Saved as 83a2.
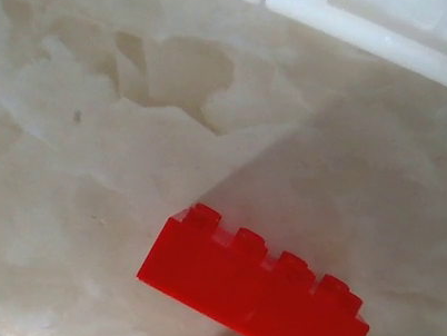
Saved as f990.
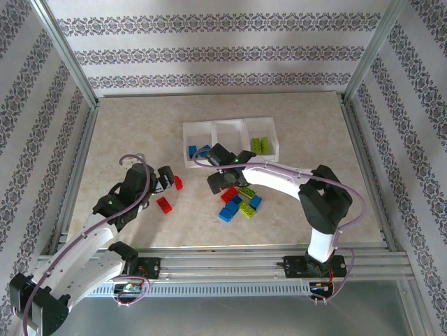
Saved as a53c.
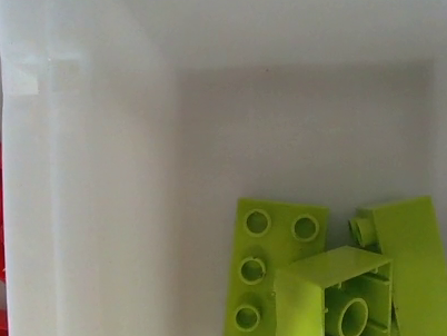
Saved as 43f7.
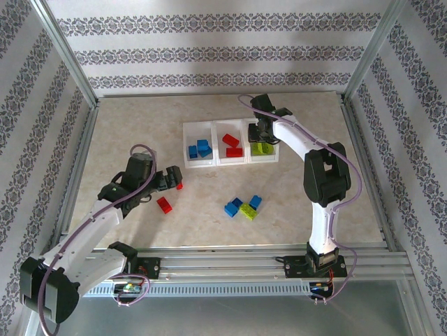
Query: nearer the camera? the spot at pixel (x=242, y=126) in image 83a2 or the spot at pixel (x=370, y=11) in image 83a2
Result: the spot at pixel (x=370, y=11) in image 83a2
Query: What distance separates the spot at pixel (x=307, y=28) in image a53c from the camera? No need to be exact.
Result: 13 cm
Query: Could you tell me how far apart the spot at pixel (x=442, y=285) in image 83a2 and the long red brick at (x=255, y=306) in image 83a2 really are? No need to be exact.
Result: 7 cm
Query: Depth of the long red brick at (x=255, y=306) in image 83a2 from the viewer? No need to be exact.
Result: 12 cm
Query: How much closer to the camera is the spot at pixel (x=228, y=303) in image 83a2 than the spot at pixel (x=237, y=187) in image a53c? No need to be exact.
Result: 5 cm
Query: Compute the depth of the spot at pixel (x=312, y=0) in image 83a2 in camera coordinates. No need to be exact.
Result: 11 cm
